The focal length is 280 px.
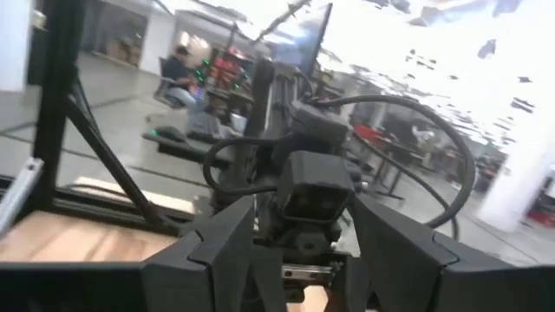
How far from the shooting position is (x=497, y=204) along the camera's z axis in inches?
183.30

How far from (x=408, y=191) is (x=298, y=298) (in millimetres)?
5964

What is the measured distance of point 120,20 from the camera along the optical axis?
4652mm

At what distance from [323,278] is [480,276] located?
0.599 feet

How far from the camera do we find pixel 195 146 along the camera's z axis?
1066mm

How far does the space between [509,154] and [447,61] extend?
6.221 ft

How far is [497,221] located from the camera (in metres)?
4.645

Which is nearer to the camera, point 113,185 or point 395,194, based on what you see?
point 113,185

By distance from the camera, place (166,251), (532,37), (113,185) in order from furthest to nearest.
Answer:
(532,37), (113,185), (166,251)

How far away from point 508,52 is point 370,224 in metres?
5.718

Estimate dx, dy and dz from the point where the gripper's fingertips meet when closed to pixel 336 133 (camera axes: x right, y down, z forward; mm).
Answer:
(41, -40, 143)

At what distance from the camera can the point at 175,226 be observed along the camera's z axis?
2.036 feet

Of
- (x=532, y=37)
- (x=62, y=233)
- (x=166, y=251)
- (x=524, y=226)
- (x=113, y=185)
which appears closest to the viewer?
(x=166, y=251)

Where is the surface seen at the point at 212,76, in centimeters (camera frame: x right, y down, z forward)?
(-96.8, -117.4, 408.7)

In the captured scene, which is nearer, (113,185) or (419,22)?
(113,185)

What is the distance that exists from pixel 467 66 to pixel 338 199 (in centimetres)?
536.9

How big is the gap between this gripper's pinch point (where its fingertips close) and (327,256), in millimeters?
126

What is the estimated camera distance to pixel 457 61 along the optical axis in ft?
14.528

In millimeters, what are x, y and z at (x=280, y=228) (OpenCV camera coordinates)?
(1, 54, 215)

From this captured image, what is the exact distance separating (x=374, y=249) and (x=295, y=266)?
135mm

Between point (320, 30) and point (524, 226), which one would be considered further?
point (524, 226)

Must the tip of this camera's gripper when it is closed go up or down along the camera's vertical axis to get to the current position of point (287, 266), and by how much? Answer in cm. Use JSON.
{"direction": "down", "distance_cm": 6.2}

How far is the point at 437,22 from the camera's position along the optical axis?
14.058 feet

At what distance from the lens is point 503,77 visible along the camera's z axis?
4406 millimetres

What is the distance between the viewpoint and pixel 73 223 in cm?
55.1

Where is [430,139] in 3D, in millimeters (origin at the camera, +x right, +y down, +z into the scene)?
(2614, -322, 4846)

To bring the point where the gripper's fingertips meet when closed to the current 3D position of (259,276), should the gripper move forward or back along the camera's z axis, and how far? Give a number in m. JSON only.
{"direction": "forward", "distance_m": 0.073}
